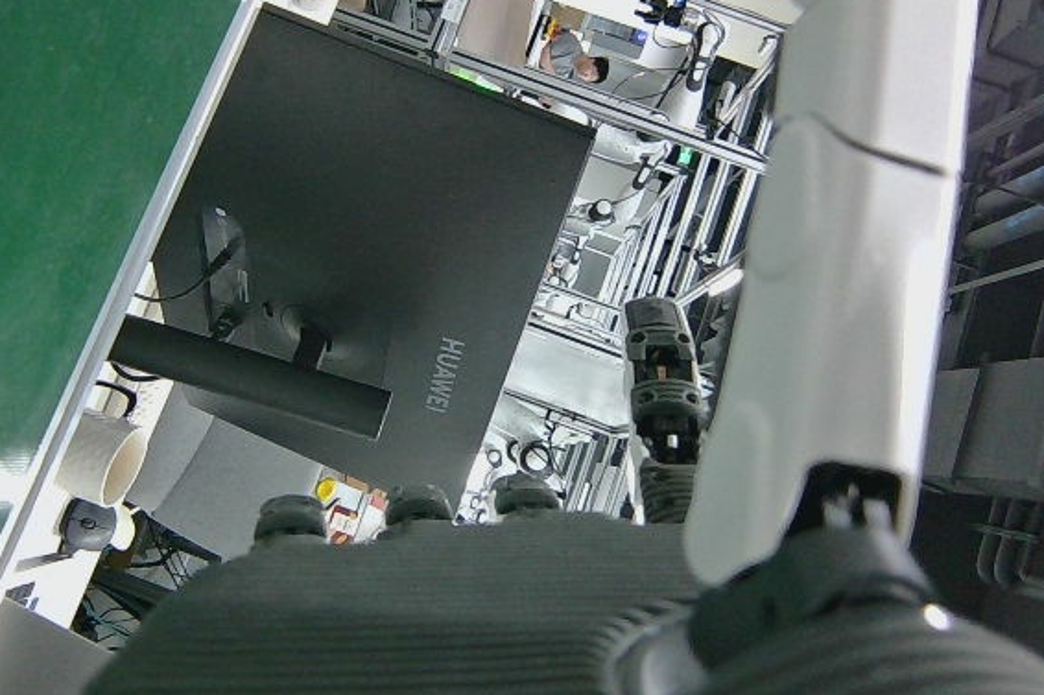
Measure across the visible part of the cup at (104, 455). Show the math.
Physical size ≈ 8.1 cm
Opposite edges: (85, 499), (120, 420)
Apparent size = √((120 − 85)² + (499 − 420)²) = 86 px
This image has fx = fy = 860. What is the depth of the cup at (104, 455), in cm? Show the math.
Distance from the camera = focal length × physical size ÷ apparent size = 860 × 8.1 ÷ 86 = 81.0 cm
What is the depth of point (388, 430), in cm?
77.8
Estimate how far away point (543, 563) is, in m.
0.100
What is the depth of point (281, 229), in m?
0.633
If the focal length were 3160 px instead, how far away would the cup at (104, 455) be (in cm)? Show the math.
Distance from the camera = focal length × physical size ÷ apparent size = 3160 × 8.1 ÷ 86 = 297.6 cm
